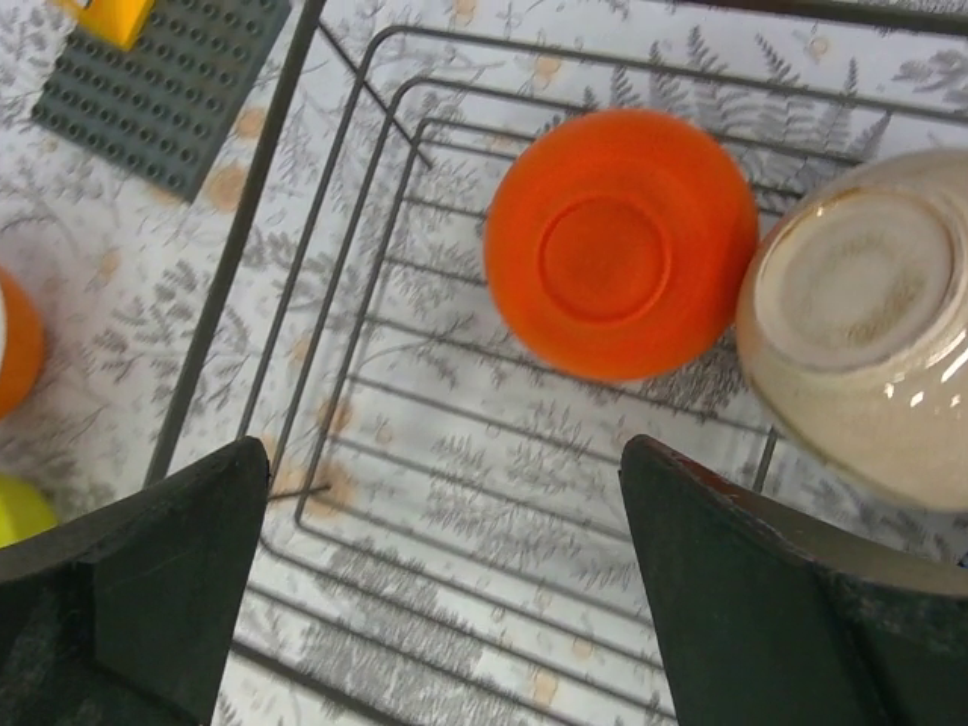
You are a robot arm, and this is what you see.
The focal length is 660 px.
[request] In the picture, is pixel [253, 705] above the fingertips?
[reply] No
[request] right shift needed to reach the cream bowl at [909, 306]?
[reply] Yes
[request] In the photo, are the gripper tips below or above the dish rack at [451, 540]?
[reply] Above
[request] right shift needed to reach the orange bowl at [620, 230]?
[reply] Yes
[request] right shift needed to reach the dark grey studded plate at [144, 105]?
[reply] No
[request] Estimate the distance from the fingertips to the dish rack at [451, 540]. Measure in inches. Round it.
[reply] 7
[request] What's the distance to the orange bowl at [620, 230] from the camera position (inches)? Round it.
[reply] 9
